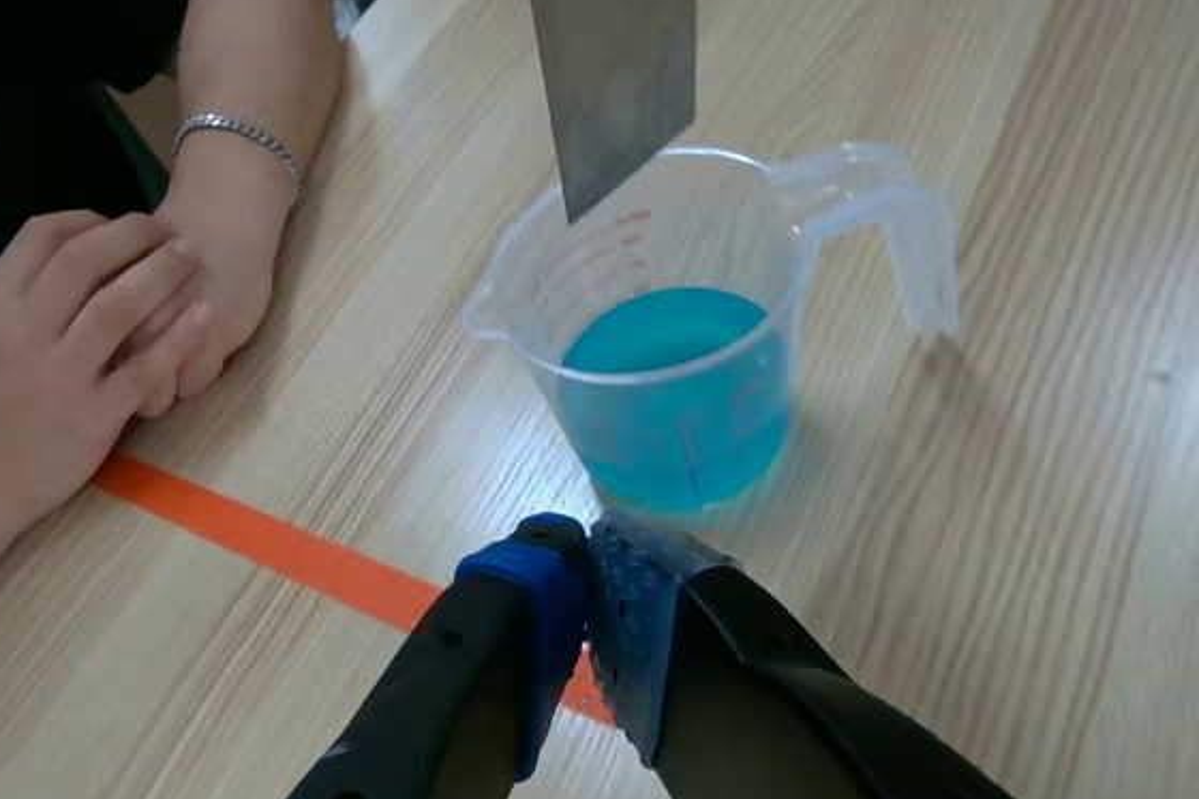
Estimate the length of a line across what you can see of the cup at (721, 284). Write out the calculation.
Physical span ~ 12.0 cm
Edge pixels: (553, 412), (897, 152)
Span in pixels = sqrt((897 - 553)**2 + (412 - 152)**2) = 431 px
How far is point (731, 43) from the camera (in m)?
0.41
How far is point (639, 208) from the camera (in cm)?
27.1
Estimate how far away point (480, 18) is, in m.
0.49
